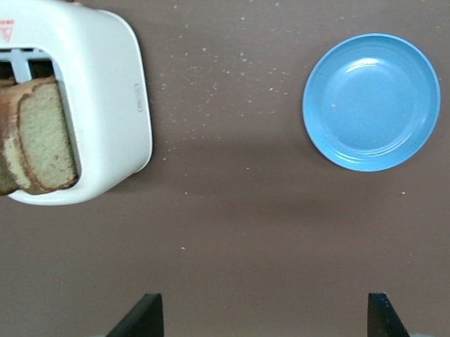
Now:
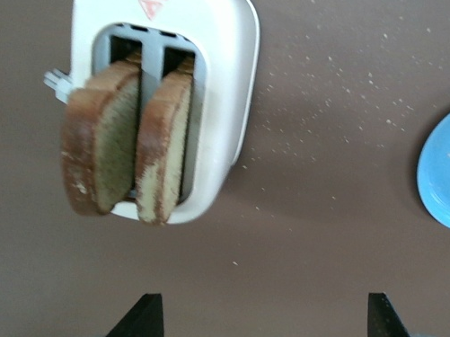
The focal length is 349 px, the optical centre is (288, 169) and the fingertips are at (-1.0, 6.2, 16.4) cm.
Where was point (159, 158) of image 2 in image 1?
[12, 132]
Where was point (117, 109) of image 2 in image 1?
out of view
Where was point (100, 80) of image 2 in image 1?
out of view
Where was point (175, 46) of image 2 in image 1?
[34, 57]
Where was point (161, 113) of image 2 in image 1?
[8, 99]
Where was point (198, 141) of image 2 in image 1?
[73, 127]
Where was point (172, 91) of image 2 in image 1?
[25, 86]
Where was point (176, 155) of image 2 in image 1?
[52, 139]
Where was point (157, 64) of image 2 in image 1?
[27, 75]
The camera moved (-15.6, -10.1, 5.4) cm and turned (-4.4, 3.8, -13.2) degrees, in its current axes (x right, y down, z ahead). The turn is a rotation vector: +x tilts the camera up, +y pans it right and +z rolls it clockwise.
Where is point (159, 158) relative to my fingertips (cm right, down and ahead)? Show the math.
In image 1: (12, 132)
Lens distortion: small
Without the rotation = (12, 132) rotated by (4.4, -3.8, 13.2) degrees = (-13, 32)
Disparity in x = -13 - 159 = -172 px
Pixels from centre = -13 - 288 = -301 px
Depth = (focal length * move right - pixels from centre * move ahead) / disparity = (349 * (-15.6) - (-301) * 5.4) / (-172) = (-5444.4 - (-1625.4)) / (-172) = -3819 / (-172) = 22.2 cm
Right of the camera = (x - centre x) * depth / focal length = (159 - 288) * 22.2 / 349 = -8.2 cm
Down from the camera = (y - centre y) * depth / focal length = (158 - 169) * 22.2 / 349 = -0.7 cm
Offset = (right, down, depth) - fingertips = (-8.2, -0.7, 22.2) - (-1.0, 6.2, 16.4) = (-7.2, -6.9, 5.8) cm
Between the fingers? no
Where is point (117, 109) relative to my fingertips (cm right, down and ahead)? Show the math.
In image 1: out of view, so can't triangulate
Depth: about 24.4 cm
Right of the camera = (x - centre x) * depth / focal length = (117 - 288) * 24.4 / 349 = -12.0 cm
Down from the camera = (y - centre y) * depth / focal length = (109 - 169) * 24.4 / 349 = -4.2 cm
Offset = (right, down, depth) - fingertips = (-12.0, -4.2, 24.4) - (-1.0, 6.2, 16.4) = (-11.0, -10.4, 8.0) cm
Between the fingers? no
